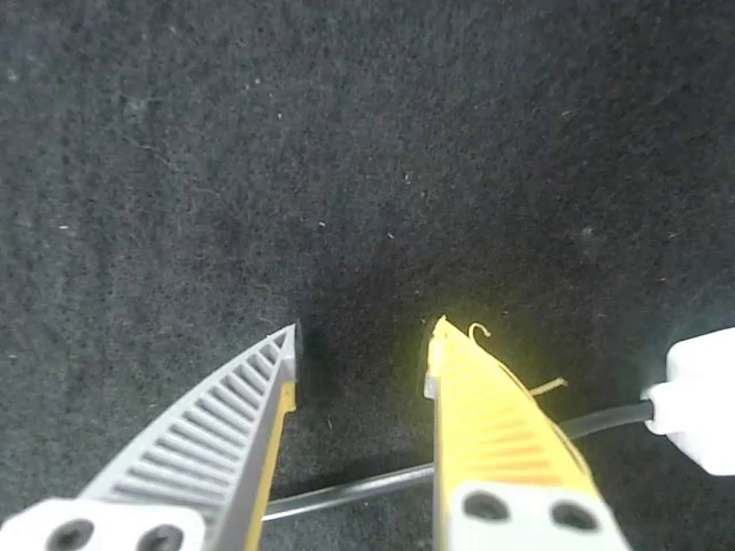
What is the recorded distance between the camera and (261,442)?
3.61 inches

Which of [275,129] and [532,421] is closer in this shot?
[532,421]

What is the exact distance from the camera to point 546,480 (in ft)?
0.257

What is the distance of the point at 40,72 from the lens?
11.4 cm

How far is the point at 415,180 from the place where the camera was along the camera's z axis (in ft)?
0.391

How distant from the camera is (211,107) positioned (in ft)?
0.380

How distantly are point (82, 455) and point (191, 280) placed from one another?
5.3cm

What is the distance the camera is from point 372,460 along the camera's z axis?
133 mm

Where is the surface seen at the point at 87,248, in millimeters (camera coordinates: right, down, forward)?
(-61, -5, 121)

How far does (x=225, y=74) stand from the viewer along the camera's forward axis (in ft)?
0.376

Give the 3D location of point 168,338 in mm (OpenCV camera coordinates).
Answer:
(-45, 17, 125)

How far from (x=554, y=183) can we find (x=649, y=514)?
9.2 cm

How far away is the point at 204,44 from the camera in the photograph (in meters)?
0.113

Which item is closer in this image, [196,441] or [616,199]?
[196,441]

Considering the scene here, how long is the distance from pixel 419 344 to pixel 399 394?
0.014m

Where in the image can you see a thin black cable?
(345,490)

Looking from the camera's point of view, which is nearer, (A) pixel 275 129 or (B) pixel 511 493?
(B) pixel 511 493

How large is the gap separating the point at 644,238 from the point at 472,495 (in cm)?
8.1
